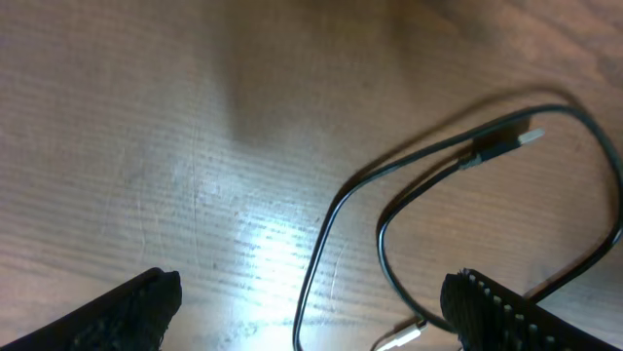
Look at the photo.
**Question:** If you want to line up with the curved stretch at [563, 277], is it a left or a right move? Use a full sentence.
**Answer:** Measured against the claw, the curved stretch at [563, 277] lies right.

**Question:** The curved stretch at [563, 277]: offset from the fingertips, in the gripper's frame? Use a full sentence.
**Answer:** In the end effector's own frame, reaching the curved stretch at [563, 277] takes a move of 17.1 centimeters to the right, 8.4 centimeters down and 9.1 centimeters forward.

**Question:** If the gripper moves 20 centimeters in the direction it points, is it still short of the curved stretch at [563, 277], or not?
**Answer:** No

